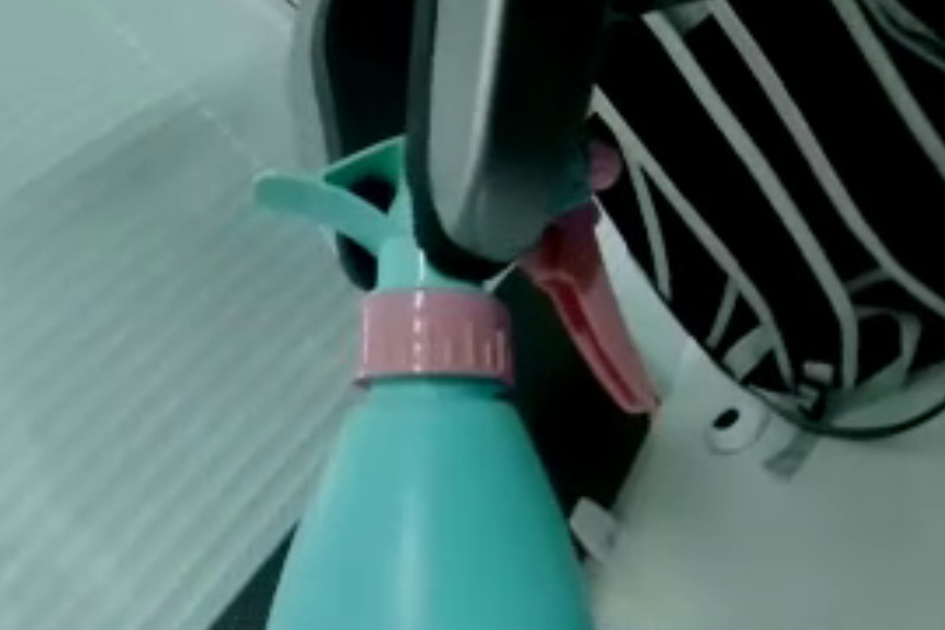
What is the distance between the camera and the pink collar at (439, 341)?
8.6 centimeters.
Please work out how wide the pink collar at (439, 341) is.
1.5 centimeters.
